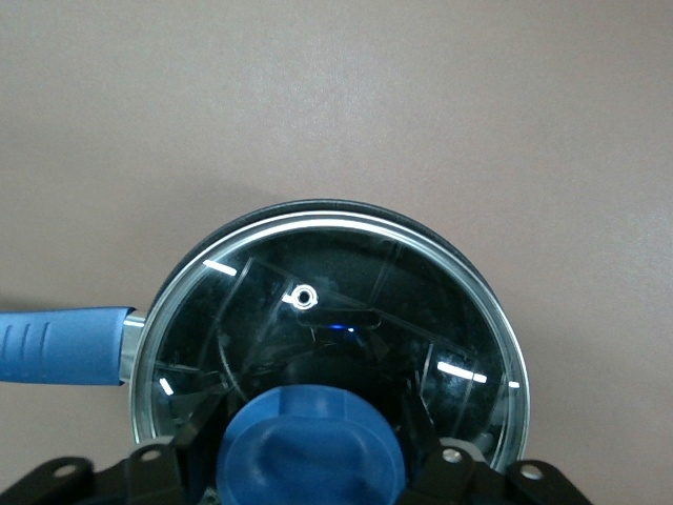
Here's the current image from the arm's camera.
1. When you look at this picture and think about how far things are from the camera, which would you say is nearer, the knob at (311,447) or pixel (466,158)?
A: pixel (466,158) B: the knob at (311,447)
B
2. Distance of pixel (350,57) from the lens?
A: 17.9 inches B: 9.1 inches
B
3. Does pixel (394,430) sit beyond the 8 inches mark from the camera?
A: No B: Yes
A
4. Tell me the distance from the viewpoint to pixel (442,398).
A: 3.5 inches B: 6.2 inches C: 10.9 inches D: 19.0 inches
B
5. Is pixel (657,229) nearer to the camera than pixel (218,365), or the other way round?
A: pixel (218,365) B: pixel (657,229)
A
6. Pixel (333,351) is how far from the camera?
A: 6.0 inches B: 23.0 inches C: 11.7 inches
A
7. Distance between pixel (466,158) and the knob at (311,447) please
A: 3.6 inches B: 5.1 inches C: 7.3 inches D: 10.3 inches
C
